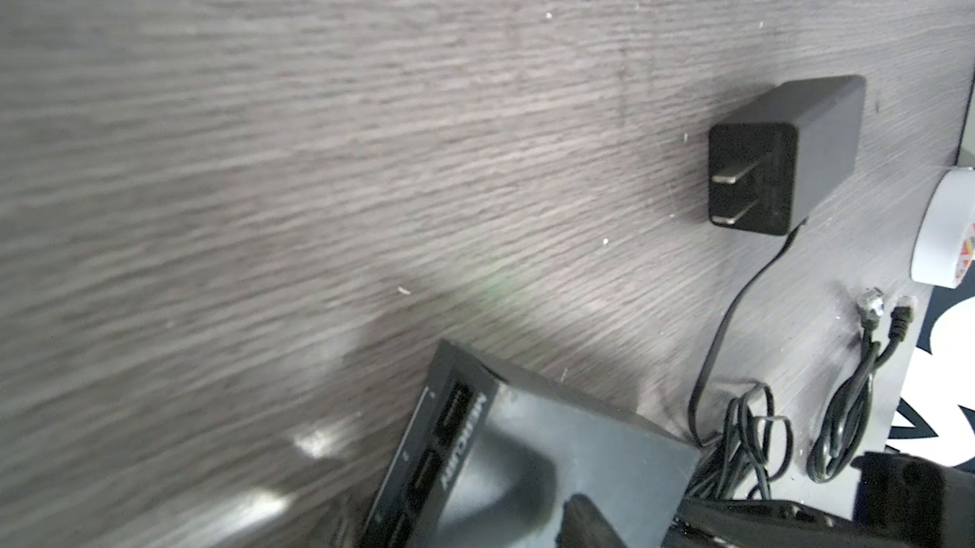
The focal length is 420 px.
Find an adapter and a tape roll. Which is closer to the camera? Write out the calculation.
Adapter: at (786, 143), depth ≈ 12.5 cm
Tape roll: at (943, 260), depth ≈ 33.6 cm
Comparison: 12.5 < 33.6
Closer to the camera: adapter
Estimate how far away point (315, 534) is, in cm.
7.8
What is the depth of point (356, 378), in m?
0.090
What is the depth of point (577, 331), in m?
0.127
